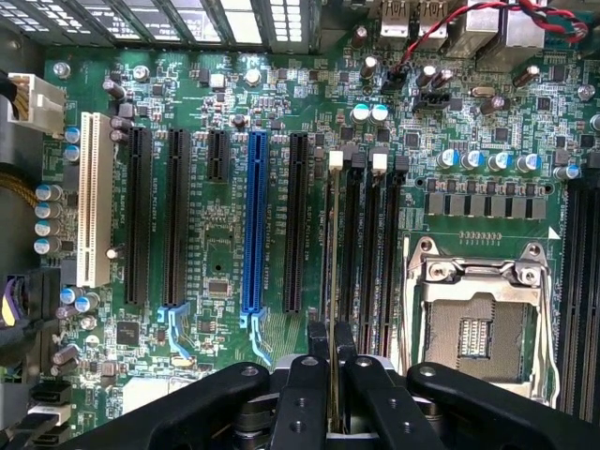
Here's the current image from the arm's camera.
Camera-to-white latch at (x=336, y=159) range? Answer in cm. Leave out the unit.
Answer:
17.2
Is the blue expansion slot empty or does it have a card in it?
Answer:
The blue expansion slot is empty.
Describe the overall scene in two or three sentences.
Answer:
A green computer motherboard fills most of the view, crowded with long expansion slots, capacitors, chips and a metal-framed processor socket. A black gripper reaches in from the bottom edge, holding a thin upright strip between its fingers. Metal casing and a few cables show around the edges of the board.
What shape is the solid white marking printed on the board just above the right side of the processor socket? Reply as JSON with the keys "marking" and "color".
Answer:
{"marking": "triangle", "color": "white"}
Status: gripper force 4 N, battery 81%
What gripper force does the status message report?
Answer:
4 N
